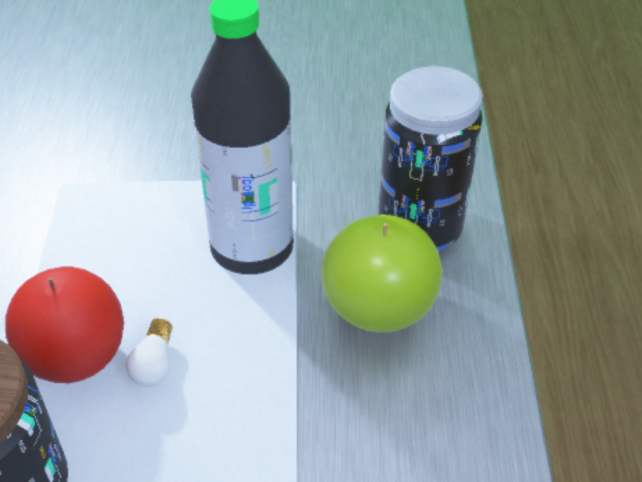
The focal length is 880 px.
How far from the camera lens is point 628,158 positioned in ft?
6.729

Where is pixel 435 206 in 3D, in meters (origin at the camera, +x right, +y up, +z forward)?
(0.082, 0.025, 0.646)

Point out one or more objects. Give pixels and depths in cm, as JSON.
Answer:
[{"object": "bottle", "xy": [244, 142], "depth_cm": 57.5}, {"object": "bulb", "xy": [151, 355], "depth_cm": 57.8}]

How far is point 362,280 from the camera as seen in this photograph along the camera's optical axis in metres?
0.583

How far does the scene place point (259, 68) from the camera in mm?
556

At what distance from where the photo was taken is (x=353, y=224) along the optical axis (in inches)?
24.03

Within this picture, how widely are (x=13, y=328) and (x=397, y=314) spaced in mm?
253

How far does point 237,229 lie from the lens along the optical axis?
633 millimetres

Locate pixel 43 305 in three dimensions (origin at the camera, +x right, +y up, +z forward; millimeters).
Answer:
(-178, -42, 551)

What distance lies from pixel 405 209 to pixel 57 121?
352mm

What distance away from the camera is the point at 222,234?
0.644 metres

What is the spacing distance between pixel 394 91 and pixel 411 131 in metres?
0.031

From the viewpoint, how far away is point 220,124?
1.856ft

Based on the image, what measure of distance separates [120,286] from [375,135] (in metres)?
0.269

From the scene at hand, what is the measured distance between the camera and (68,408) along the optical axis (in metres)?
0.582
